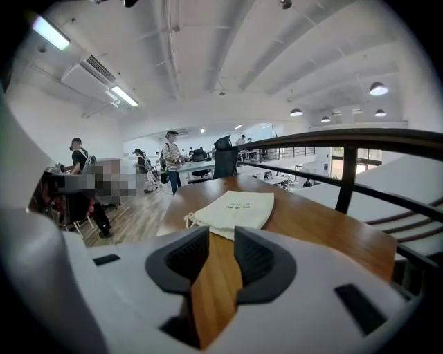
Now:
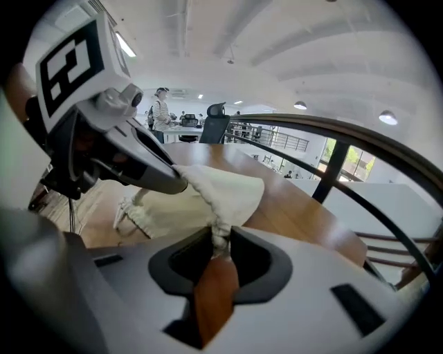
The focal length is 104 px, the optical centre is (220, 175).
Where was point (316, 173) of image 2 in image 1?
[333, 182]
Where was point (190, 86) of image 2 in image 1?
[192, 124]
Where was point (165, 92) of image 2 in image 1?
[174, 135]
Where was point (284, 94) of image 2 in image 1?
[278, 107]
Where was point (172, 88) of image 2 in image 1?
[176, 129]
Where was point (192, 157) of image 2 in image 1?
[215, 197]
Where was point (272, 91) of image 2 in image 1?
[266, 108]
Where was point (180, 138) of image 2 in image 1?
[193, 174]
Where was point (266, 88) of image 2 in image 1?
[259, 107]
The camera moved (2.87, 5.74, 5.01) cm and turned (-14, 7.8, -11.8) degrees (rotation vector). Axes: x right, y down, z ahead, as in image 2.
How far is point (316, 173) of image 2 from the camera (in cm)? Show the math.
In image 1: (333, 182)
Lens distortion: too large to triangulate
Depth by eye ≈ 36.9 cm
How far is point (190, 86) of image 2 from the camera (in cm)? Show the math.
In image 1: (192, 124)
Lens distortion: too large to triangulate
Depth by eye ≈ 321.4 cm
